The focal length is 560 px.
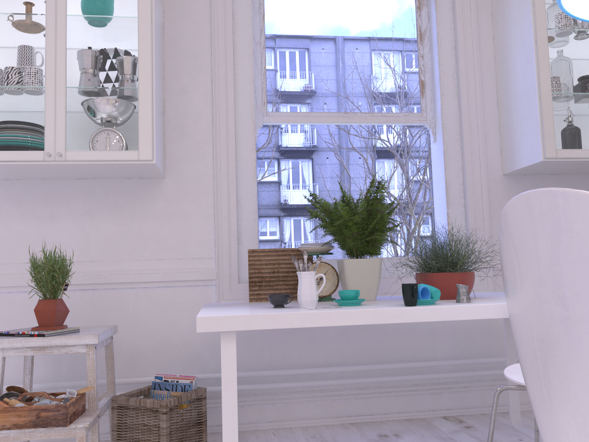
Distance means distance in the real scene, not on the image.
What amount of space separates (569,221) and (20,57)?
2.41 m

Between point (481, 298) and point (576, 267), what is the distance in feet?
5.58

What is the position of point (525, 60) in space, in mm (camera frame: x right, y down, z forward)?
(1154, -803, 2791)

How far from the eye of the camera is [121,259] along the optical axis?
9.04ft

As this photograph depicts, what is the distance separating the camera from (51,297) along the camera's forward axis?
223 centimetres

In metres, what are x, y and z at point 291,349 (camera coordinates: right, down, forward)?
(-0.01, 0.64, 2.82)

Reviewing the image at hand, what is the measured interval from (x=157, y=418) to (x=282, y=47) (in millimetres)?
2014

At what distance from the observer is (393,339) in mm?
2887

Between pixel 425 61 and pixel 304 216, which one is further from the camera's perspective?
pixel 304 216

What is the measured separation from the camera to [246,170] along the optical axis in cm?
291

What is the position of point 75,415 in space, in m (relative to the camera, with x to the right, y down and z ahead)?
(-0.77, 0.68, 1.99)

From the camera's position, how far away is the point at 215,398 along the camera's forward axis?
9.01 feet

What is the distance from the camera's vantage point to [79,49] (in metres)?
2.43

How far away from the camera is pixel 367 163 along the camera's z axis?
192 inches

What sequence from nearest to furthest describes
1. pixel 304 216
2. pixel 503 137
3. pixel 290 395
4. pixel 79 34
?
pixel 79 34 < pixel 290 395 < pixel 503 137 < pixel 304 216

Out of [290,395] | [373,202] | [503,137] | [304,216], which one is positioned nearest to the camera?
[373,202]

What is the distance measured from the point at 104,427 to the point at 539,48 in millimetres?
2754

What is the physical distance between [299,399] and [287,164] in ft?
12.6

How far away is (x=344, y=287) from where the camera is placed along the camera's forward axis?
236 cm

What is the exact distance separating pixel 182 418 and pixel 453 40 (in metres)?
2.40

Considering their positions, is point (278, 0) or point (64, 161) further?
point (278, 0)

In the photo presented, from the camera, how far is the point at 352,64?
10.3ft

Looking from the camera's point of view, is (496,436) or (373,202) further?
(496,436)
